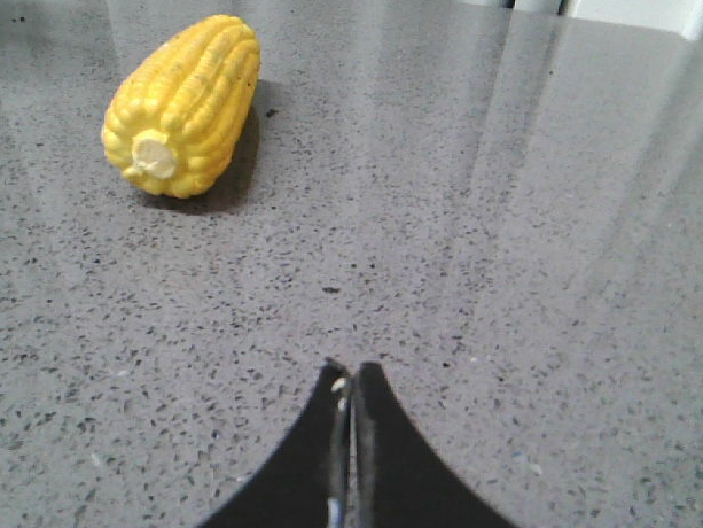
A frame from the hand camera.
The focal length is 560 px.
The depth of pixel (646, 374) is 0.194 m.
Pixel (356, 105) lies at roughly 0.351 m from the camera.
Of pixel (632, 442) and pixel (69, 148), the camera is farther from pixel (69, 148).
The camera is separated from pixel (169, 223) by 0.230 m.
